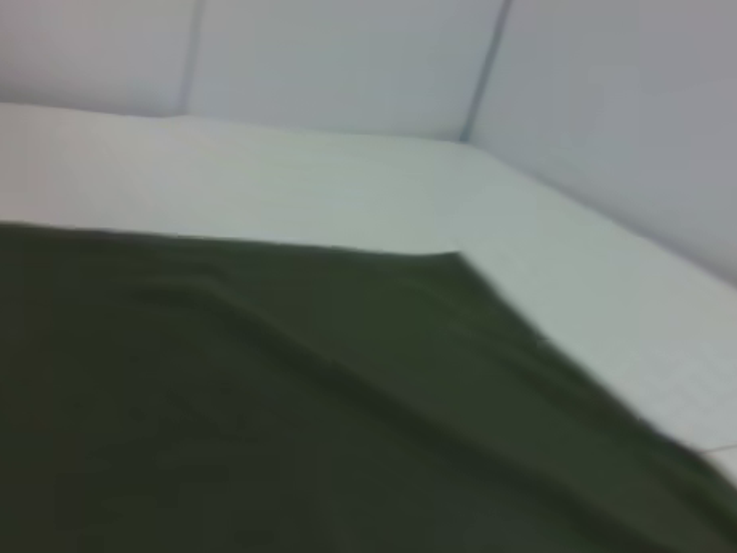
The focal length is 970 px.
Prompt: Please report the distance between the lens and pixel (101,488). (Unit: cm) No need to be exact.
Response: 39cm, roughly.

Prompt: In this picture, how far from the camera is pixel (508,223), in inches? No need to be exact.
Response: 37in.

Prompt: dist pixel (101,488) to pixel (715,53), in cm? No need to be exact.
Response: My estimate is 78cm.

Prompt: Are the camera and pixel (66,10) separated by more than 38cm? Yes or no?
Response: yes

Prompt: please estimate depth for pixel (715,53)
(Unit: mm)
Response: The depth is 966mm.

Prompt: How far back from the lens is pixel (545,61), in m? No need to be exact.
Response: Estimated at 1.12m.

